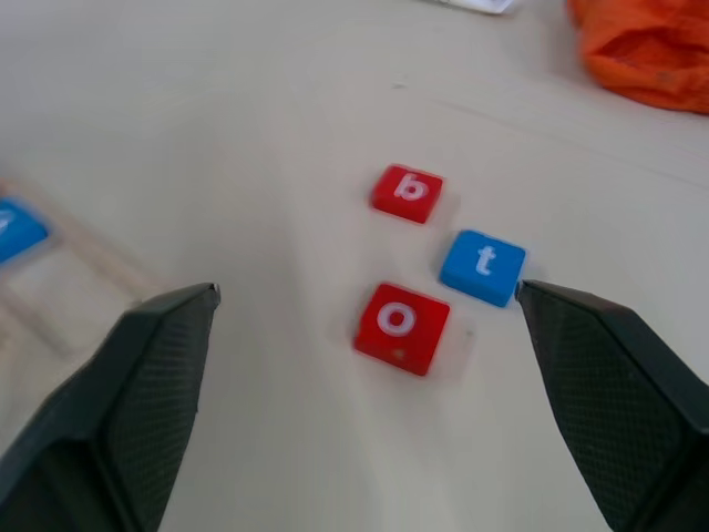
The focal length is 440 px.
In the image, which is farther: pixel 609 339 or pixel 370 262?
pixel 370 262

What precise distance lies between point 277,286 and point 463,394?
9.1 centimetres

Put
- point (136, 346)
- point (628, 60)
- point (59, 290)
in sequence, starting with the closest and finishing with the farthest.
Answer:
1. point (136, 346)
2. point (59, 290)
3. point (628, 60)

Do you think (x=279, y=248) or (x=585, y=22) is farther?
(x=585, y=22)

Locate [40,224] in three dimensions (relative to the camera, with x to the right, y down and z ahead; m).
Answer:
(-0.153, -0.021, 0.215)

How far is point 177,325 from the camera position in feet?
0.26

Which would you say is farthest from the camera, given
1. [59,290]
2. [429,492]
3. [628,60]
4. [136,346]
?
[628,60]

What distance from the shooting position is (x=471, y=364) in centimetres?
17.2

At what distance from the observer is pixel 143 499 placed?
6.4 centimetres

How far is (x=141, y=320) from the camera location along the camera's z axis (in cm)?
7.3

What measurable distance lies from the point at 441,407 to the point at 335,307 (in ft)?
0.20

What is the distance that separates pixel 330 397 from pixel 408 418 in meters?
0.03

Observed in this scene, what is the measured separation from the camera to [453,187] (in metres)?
0.24

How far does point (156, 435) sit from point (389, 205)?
0.576 feet

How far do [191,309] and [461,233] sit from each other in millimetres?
152

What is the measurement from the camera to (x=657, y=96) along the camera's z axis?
0.30 meters

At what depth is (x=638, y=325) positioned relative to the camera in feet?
0.23

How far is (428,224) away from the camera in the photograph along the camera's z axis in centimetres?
22.3

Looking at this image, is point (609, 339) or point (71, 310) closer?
point (609, 339)

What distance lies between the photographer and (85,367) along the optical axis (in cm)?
6.4

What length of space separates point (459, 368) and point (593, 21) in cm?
30.6

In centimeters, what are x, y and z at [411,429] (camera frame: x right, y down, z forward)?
(2.2, 5.8, 15.6)

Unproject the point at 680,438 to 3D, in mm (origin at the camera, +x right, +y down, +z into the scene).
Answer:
(43, 22, 56)
